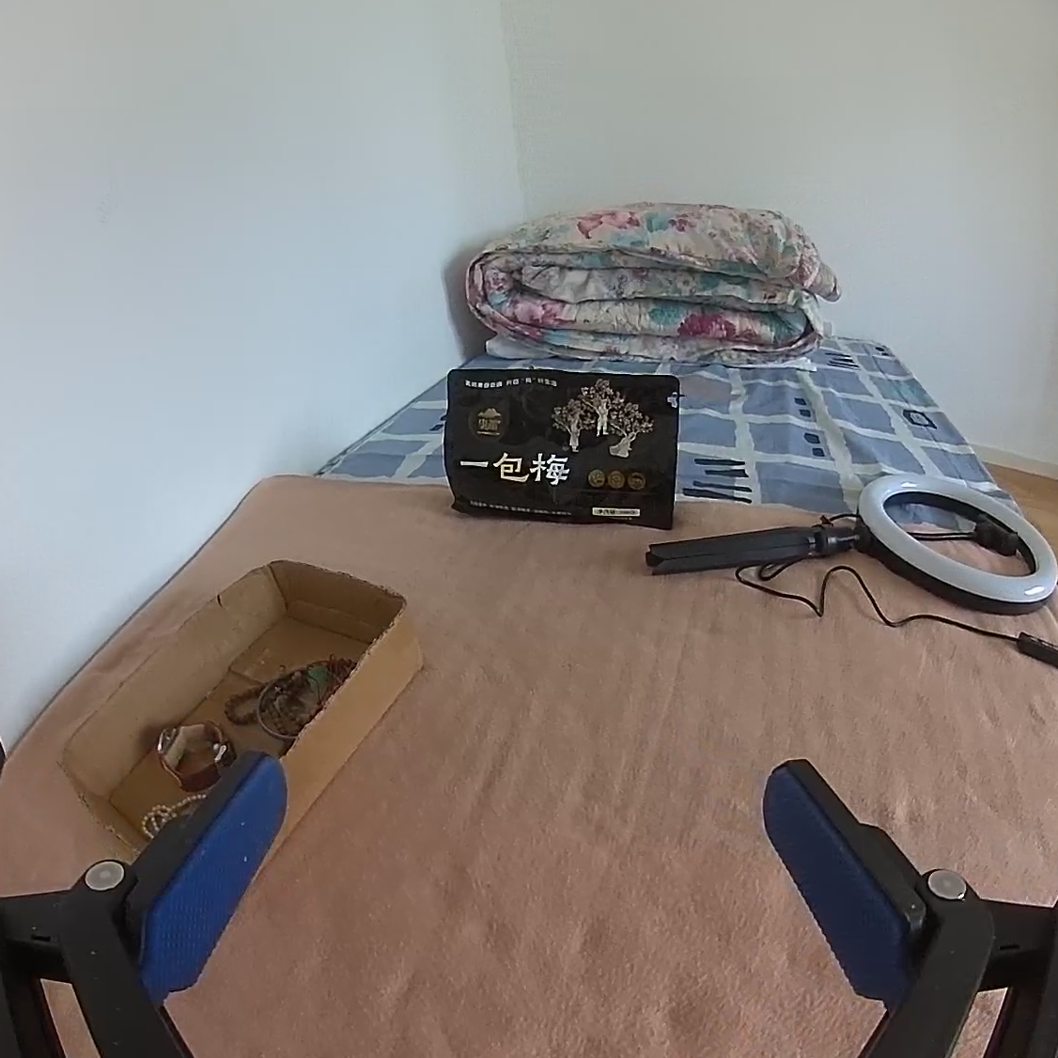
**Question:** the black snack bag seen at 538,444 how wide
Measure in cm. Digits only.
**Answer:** 14.7

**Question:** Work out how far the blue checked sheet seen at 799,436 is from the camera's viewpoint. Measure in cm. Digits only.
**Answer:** 75.7

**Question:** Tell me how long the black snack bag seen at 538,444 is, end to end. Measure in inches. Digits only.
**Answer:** 9.2

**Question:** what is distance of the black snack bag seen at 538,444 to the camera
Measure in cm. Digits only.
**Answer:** 56.1

